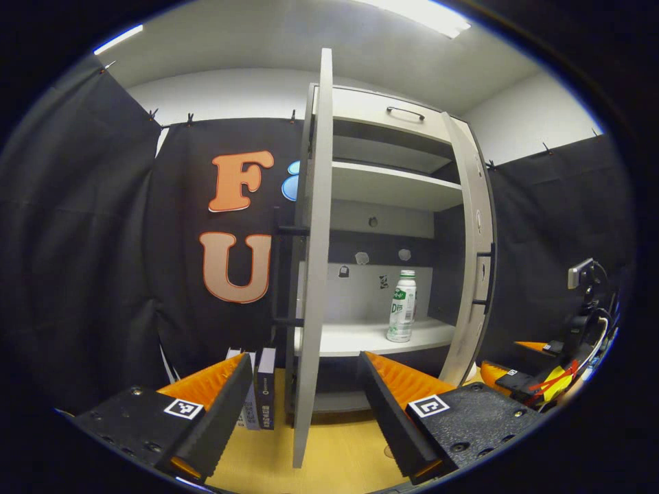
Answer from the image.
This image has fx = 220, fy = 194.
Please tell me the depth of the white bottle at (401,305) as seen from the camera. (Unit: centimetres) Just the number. 48.0
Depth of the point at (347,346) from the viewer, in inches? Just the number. 17.8
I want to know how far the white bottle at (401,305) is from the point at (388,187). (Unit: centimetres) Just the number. 34.9
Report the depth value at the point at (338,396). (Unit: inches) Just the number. 17.5
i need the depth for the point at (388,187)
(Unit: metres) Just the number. 0.567
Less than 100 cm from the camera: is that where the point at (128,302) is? yes
